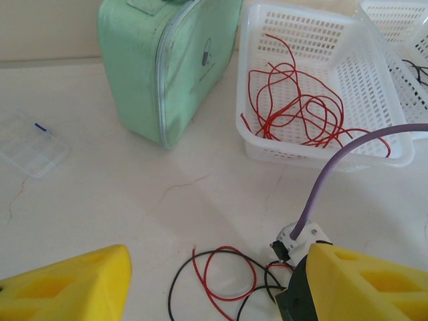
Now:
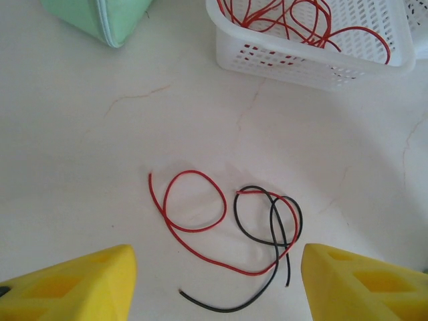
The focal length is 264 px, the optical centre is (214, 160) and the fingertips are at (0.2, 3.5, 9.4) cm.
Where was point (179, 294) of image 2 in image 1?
out of view
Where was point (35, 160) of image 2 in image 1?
[109, 237]
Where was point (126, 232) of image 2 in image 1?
[174, 299]
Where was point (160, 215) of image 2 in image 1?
[201, 285]
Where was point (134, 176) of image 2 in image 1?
[181, 251]
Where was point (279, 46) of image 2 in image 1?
[291, 149]
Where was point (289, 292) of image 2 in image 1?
out of view
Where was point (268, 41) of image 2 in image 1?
[282, 146]
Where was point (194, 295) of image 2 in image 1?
out of view
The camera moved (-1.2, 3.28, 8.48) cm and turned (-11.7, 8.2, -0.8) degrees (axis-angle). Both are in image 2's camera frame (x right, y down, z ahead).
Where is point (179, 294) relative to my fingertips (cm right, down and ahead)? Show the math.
In image 1: out of view, so can't triangulate
Depth ≈ 26.7 cm
Right of the camera ≈ -3.6 cm
Down from the camera ≈ 13.7 cm
Offset = (right, down, depth) - fingertips = (-3.6, 13.7, 26.7) - (0.2, 3.5, 9.4) = (-3.8, 10.2, 17.3) cm
Would closing now pinch that exact spot? no
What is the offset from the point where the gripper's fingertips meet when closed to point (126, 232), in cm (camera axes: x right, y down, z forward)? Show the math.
In image 1: (174, 299)
Lens distortion: small
Corrected for the turn = (174, 299) rotated by (11.7, -8.2, 0.8) degrees = (138, 238)
Shift in x = 138 - 126 = 12 px
Pixels from centre = 138 - 214 = -76 px
Depth = (focal length × move right - pixels from centre × move ahead) / shift = (264 × (-1.2) - (-76) × 8.48) / 12 = (-316.8 - (-644.48)) / 12 = 327.68 / 12 = 27.3 cm
Right of the camera = (x - centre x) × depth / focal length = (126 - 214) × 27.3 / 264 = -9.1 cm
Down from the camera = (y - centre y) × depth / focal length = (232 - 160) × 27.3 / 264 = 7.4 cm
Offset = (right, down, depth) - fingertips = (-9.1, 7.4, 27.3) - (0.2, 3.5, 9.4) = (-9.3, 3.9, 17.9) cm
Would closing now pinch that exact spot? no
